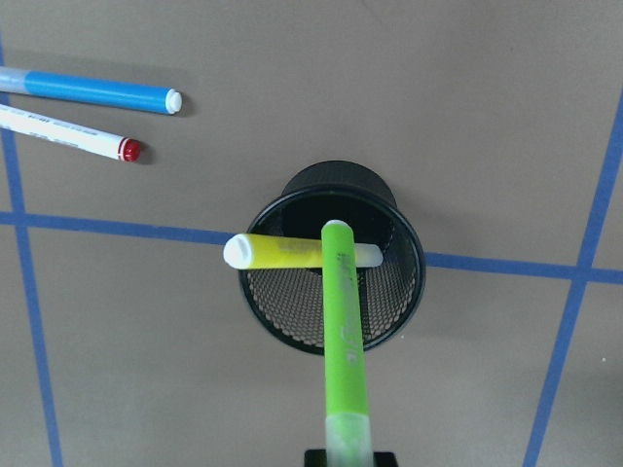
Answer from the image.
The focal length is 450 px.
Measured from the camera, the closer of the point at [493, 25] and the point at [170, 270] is the point at [493, 25].
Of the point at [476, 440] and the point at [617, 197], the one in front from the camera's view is the point at [617, 197].
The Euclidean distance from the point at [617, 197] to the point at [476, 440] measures 20.6 cm.
